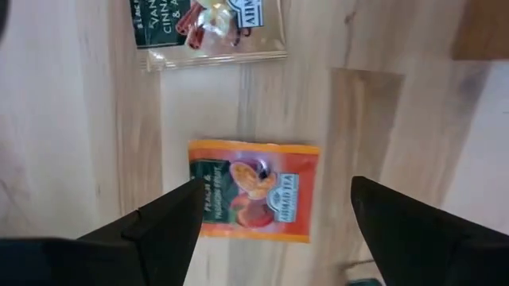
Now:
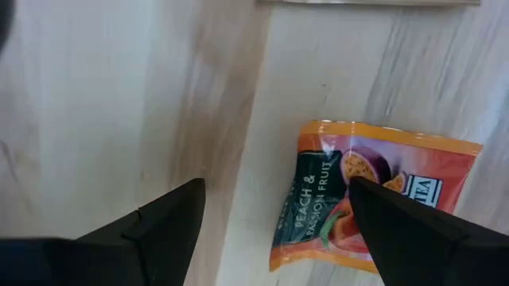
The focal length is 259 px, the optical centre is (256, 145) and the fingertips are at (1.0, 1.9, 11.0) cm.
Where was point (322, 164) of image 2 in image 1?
[214, 168]
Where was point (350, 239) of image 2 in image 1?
[248, 219]
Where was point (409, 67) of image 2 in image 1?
[259, 98]
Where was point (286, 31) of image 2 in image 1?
[172, 86]
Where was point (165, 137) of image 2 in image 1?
[109, 162]
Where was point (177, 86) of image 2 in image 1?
[110, 131]
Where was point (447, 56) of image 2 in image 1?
[282, 89]
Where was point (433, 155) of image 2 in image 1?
[291, 157]
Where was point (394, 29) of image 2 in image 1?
[242, 77]
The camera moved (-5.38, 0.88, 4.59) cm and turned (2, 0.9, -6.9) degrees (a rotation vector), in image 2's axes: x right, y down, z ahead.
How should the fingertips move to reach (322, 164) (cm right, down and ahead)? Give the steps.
In image 1: (214, 168)
Lens distortion: small
Without the rotation = (214, 168) rotated by (-2, -0.9, 6.9) degrees = (207, 172)
Parallax in x = 207 - 322 = -115 px
Pixels from centre = 207 - 256 = -49 px
Depth = (focal length × move right - pixels from centre × move ahead) / parallax = (259 × (-5.38) - (-49) × 4.59) / (-115) = (-1393.42 - (-224.91)) / (-115) = -1168.51 / (-115) = 10.2 cm
Right of the camera = (x - centre x) × depth / focal length = (322 - 256) × 10.2 / 259 = 2.6 cm
Down from the camera = (y - centre y) × depth / focal length = (164 - 145) × 10.2 / 259 = 0.7 cm
Offset = (right, down, depth) - fingertips = (2.6, 0.7, 10.2) - (1.0, 1.9, 11.0) = (1.6, -1.2, -0.8) cm
Between the fingers? maybe
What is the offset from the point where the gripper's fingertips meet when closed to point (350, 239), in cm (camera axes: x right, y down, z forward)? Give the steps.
In image 1: (248, 219)
Lens distortion: small
Without the rotation = (248, 219) rotated by (-2, -0.9, 6.9) degrees = (234, 227)
Parallax in x = 234 - 350 = -116 px
Pixels from centre = 234 - 256 = -22 px
Depth = (focal length × move right - pixels from centre × move ahead) / parallax = (259 × (-5.38) - (-22) × 4.59) / (-116) = (-1393.42 - (-100.98)) / (-116) = -1292.44 / (-116) = 11.1 cm
Right of the camera = (x - centre x) × depth / focal length = (350 - 256) × 11.1 / 259 = 4.0 cm
Down from the camera = (y - centre y) × depth / focal length = (239 - 145) × 11.1 / 259 = 4.0 cm
Offset = (right, down, depth) - fingertips = (4.0, 4.0, 11.1) - (1.0, 1.9, 11.0) = (3.0, 2.1, 0.1) cm
Between the fingers? no
